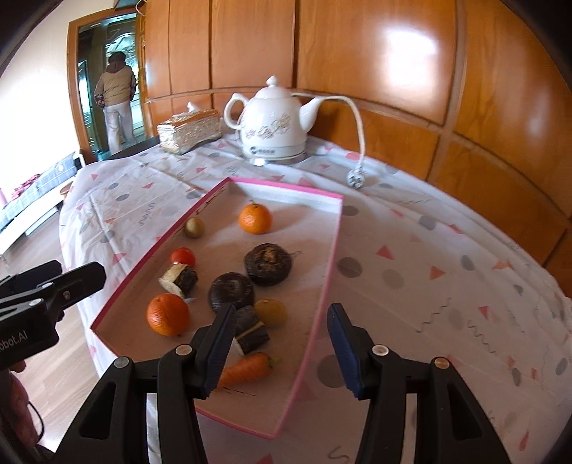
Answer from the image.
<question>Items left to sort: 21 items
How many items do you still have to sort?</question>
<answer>I have 21 items left to sort.</answer>
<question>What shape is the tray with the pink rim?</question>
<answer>Rectangular with rounded corners</answer>
<question>dist the carrot near (x=247, y=368) to the yellow fruit near (x=271, y=312) in inches? Answer in a sentence.</question>
<answer>distance from the carrot near (x=247, y=368) to the yellow fruit near (x=271, y=312) is roughly 2.0 inches</answer>
<question>Estimate how far from the lens the spot at pixel (x=461, y=179) is. In inches, please. Answer in a sentence.</question>
<answer>From the viewpoint of this photo, the spot at pixel (x=461, y=179) is 12.5 inches away.</answer>
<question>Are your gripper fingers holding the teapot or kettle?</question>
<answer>No, my gripper isn't holding it.</answer>
<question>what's the real distance the spot at pixel (x=295, y=197) to the spot at pixel (x=461, y=179)
In inches, please. Answer in a sentence.</question>
<answer>As the crow flies, the spot at pixel (x=295, y=197) to the spot at pixel (x=461, y=179) is 13.9 inches.</answer>
<question>Depth-wise, which is further back, the yellow fruit near (x=271, y=312) or the carrot near (x=247, y=368)? Answer in a sentence.</question>
<answer>Of the yellow fruit near (x=271, y=312) and the carrot near (x=247, y=368), the more distant from the viewpoint is the yellow fruit.</answer>
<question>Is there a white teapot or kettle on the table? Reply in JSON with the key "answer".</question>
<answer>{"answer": "yes"}</answer>
